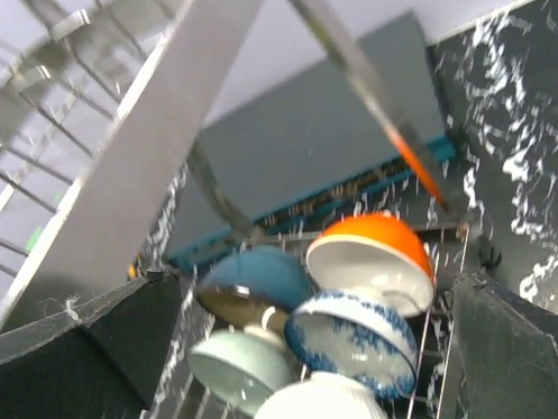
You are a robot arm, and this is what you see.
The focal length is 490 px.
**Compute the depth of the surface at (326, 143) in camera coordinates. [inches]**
Approximately 26.3 inches

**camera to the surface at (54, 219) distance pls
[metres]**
Approximately 0.166 metres

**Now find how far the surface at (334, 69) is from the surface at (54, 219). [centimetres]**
Approximately 65.8 centimetres

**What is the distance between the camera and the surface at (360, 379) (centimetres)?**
Approximately 43.2 centimetres

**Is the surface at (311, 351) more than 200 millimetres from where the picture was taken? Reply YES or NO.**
YES

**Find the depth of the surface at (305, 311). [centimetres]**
Approximately 38.3 centimetres

